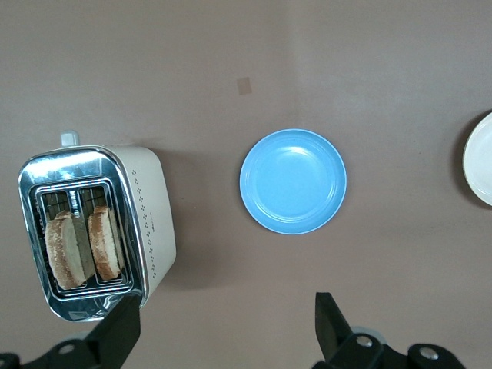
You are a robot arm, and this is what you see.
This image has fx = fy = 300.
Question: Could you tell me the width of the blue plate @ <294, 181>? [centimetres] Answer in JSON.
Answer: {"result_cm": 20.2}

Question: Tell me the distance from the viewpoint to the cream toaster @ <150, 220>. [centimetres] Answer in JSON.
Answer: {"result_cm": 45.9}

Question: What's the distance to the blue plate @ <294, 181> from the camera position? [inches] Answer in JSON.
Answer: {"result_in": 22.5}

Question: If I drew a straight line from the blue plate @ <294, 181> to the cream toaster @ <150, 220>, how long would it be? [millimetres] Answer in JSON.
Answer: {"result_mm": 271}

